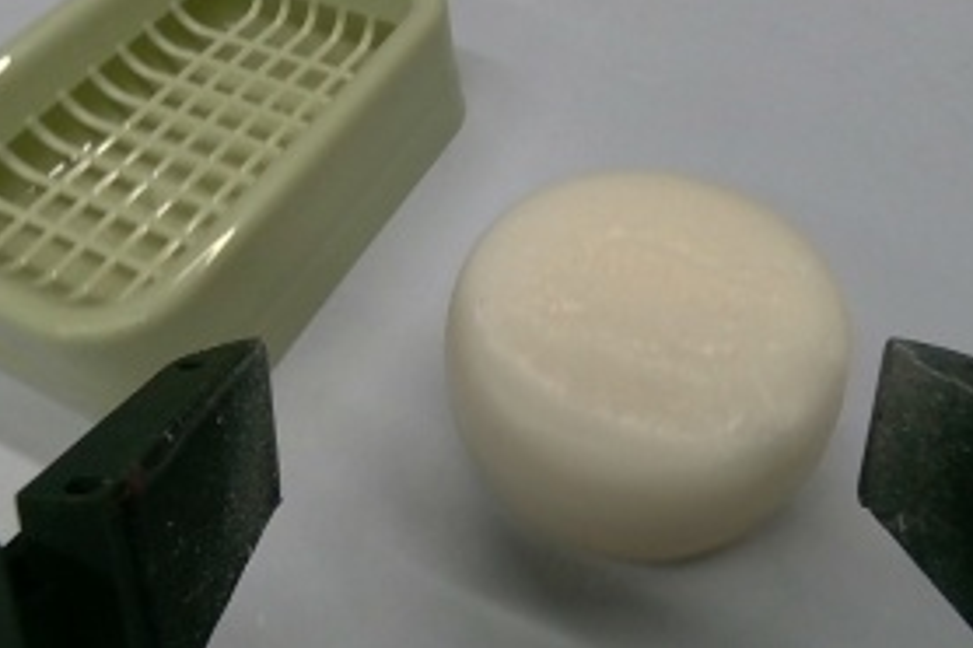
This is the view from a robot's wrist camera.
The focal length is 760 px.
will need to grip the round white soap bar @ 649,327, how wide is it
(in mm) 61 millimeters
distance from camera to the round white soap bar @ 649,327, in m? 0.117 meters
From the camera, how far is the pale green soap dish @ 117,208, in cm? 16.1 centimeters
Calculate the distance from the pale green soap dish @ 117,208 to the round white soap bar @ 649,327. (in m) 0.116 meters
